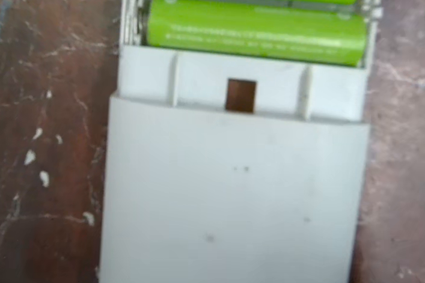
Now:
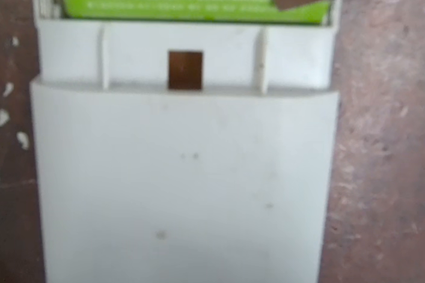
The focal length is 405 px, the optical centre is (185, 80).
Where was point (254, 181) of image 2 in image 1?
moved
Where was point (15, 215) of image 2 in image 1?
[28, 245]
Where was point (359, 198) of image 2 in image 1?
hidden
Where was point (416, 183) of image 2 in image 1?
[385, 253]
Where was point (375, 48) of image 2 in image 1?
hidden
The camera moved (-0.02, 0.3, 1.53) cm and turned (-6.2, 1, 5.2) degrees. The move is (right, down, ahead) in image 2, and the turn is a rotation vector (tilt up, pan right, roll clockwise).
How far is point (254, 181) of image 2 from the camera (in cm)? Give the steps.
In image 1: it moved, so can't triangulate
Depth by eye: about 6.9 cm
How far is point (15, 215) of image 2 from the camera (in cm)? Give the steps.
In image 1: (28, 245)
Lens distortion: small, but non-square pixels can throw off triangulation
Depth by eye: about 9.2 cm
